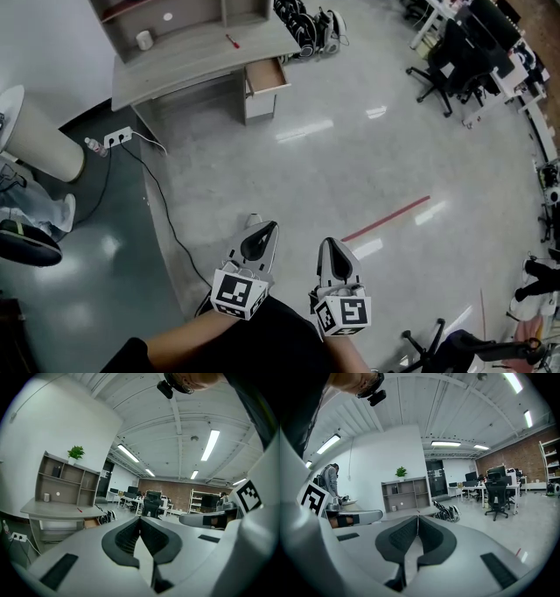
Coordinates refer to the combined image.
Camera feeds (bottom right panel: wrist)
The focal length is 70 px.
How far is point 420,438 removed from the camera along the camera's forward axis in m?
1.410

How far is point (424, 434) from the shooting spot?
1960mm

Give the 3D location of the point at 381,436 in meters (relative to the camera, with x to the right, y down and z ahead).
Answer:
(-0.932, -1.186, 1.313)

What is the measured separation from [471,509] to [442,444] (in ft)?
8.224

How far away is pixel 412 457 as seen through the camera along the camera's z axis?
1358mm

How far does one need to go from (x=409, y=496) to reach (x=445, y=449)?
294.0 centimetres

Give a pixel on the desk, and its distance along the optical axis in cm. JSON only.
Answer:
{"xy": [404, 511], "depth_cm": 113.8}

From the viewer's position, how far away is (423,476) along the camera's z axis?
1.356m

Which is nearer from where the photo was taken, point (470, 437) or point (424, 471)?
point (424, 471)

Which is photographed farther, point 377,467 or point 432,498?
point 432,498

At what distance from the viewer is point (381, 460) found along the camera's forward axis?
1281 millimetres

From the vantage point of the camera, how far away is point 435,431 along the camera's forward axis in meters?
1.835

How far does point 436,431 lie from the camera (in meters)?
1.860

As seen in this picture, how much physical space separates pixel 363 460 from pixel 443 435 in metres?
2.712

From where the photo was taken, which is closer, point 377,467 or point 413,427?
point 377,467

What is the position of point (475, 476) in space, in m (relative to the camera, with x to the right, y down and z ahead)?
(2.136, -0.269, 2.034)

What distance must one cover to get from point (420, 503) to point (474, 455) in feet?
17.294

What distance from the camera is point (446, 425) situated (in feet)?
5.122
